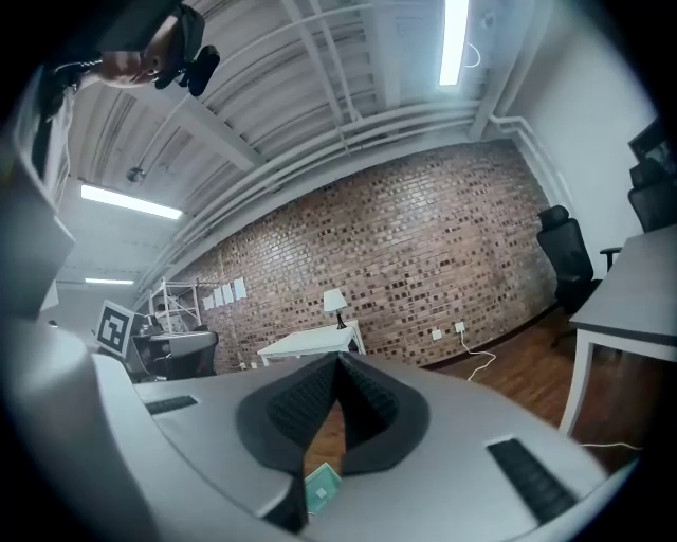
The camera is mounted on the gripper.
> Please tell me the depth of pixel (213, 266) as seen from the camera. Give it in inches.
88.0
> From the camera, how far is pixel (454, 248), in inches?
54.2
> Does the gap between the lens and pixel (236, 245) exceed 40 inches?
Yes.
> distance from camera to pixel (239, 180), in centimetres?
186.7
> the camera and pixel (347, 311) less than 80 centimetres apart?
No.
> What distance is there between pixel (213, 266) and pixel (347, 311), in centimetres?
229.9
